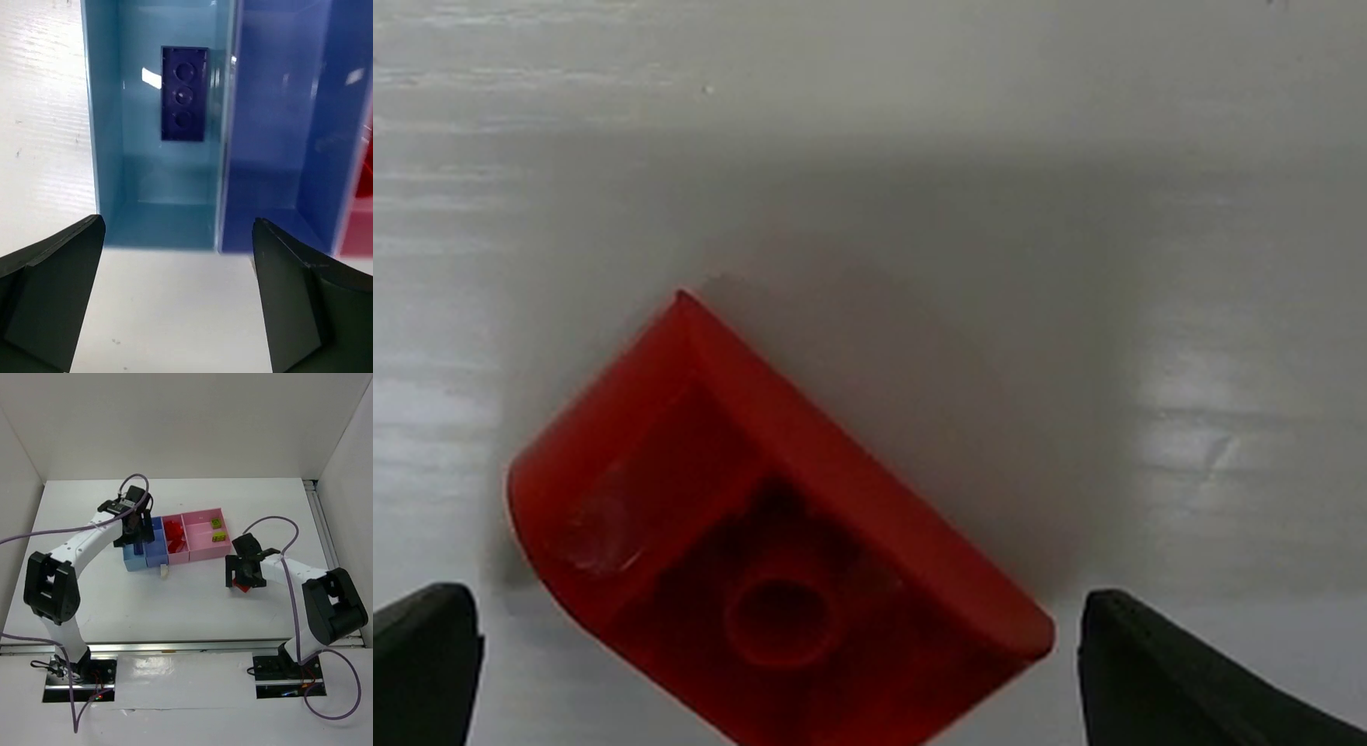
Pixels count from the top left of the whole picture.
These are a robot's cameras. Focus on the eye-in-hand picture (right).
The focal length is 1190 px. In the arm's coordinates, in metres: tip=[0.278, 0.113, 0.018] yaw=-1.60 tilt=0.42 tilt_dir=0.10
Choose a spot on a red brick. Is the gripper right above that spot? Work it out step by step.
Red brick: at (779, 587)
Going straight down, the gripper lands at: (772, 615)
Error right in the image ≈ 0.002 m
Error up in the image ≈ 0.011 m
Image right, in the arm's axes = (cos(yaw), sin(yaw)) = (cos(-1.60), sin(-1.60)) = (-0.029, -1.000)
Image up, in the arm's axes = (-sin(yaw), cos(yaw)) = (1.000, -0.029)
Move = error right × image right + error up × image up = 0.002 × (-0.029, -1.000) + 0.011 × (1.000, -0.029) = (0.011, -0.002) m
New position = tip + move = (0.278, 0.113) + (0.011, -0.002) = (0.289, 0.111) m
Length of the move = √(0.011² + (-0.002)²) = 0.011 m
Lined up (within 0.02 m)? 0.011 < 0.02, so yes
